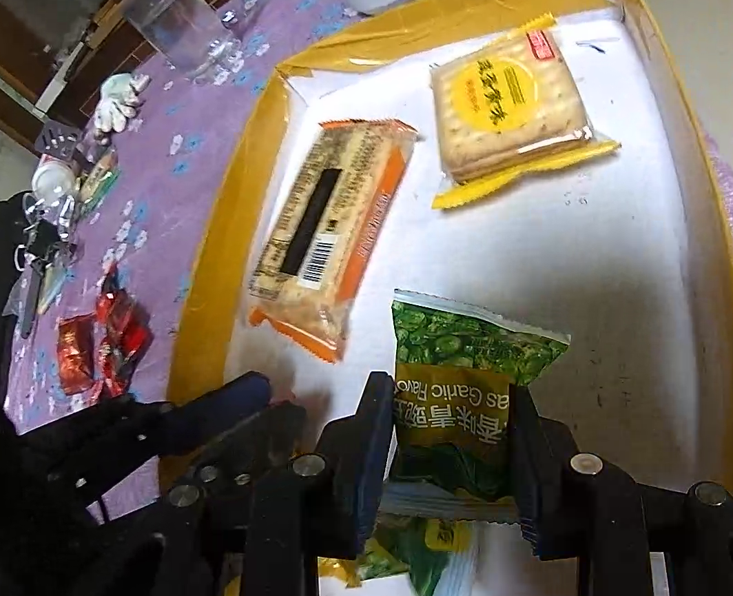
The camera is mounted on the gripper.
Report the point-to-point distance between the surface at column 340, row 118 and the surface at column 472, row 227. Measure in cm. No need to be exact. Return JSON.
Answer: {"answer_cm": 13}
closest to cam between the surface at column 472, row 227 and the surface at column 683, row 196? Return JSON.
Answer: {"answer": "surface at column 683, row 196"}
Could you tell me how far apart the surface at column 633, row 306 and the surface at column 504, row 539 really are? Measure in cm. No need to be exact. Return JSON.
Answer: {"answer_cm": 10}
Estimate depth: the surface at column 415, row 193. Measure in cm. No need to be exact. Return JSON.
Answer: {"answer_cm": 20}
Estimate the true distance between the surface at column 415, row 193 and the surface at column 683, row 196. Measure in cm. No need to be exact. Return JSON.
Answer: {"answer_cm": 12}
Can you tell how far the surface at column 288, row 504 is from the camera? Measure in cm. No need to be exact. Return JSON.
Answer: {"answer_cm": 7}
